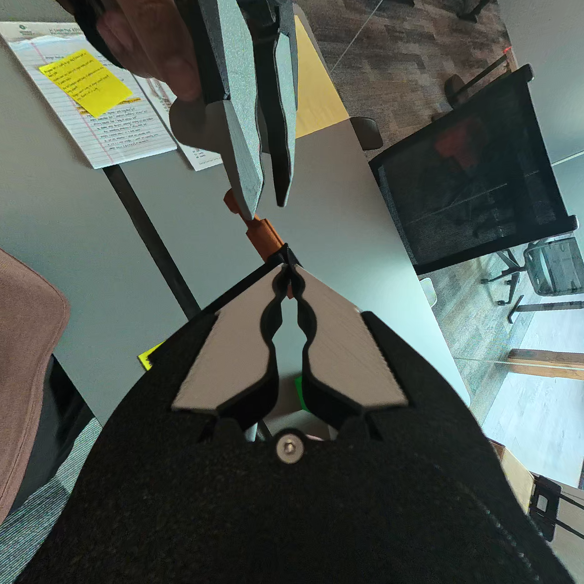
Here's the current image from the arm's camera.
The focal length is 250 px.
Find the distance between the spot at 283,578 and the camera. Use centimetres.
4 cm
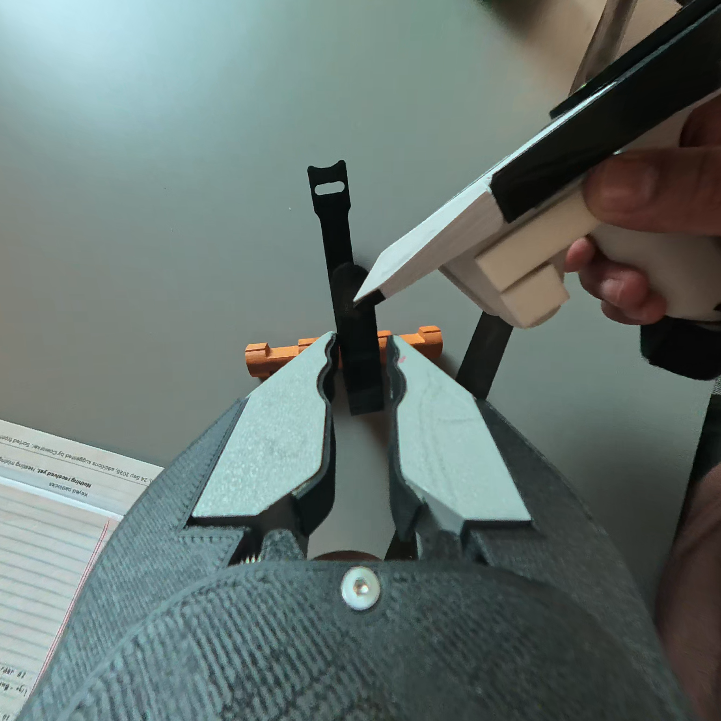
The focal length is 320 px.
Find the distance between the spot at 544,350 and the camera. Use centimetres.
22 cm
